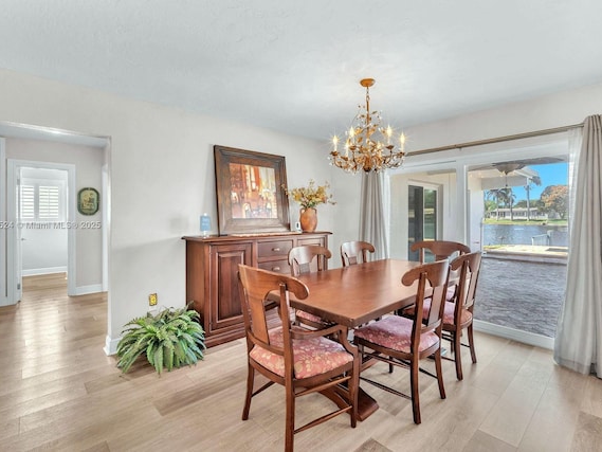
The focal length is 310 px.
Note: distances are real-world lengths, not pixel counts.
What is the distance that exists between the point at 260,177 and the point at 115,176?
1536mm

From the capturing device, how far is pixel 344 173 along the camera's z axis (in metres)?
4.52

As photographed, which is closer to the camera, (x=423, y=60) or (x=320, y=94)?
(x=423, y=60)

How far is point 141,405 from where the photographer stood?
2065mm

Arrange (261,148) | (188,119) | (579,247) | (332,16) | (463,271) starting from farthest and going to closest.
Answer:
1. (261,148)
2. (188,119)
3. (579,247)
4. (463,271)
5. (332,16)

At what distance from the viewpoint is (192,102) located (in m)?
3.01

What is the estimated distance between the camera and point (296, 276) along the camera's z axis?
243 centimetres

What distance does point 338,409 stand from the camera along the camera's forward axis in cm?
202

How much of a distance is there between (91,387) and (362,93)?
10.4 ft

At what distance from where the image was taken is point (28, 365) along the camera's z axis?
2.61 meters

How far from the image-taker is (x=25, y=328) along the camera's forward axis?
3448mm

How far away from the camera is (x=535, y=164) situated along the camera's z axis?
9.93 feet

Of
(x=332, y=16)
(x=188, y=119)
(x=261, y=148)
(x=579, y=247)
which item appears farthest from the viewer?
(x=261, y=148)

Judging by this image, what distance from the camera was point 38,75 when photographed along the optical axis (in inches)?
96.5

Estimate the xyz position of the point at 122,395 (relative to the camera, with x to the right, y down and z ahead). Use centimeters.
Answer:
(-124, 118, 219)

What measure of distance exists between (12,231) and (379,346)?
5180 mm

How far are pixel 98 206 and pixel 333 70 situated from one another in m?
4.71

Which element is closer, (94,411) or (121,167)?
(94,411)

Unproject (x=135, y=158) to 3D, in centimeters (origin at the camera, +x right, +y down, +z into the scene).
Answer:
(-154, -63, 294)

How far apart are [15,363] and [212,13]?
3134 millimetres

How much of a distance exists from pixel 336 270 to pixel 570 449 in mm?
1705

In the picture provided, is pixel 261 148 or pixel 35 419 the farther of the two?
pixel 261 148

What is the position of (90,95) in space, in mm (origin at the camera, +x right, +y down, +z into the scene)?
(-1803, -1117, 2696)
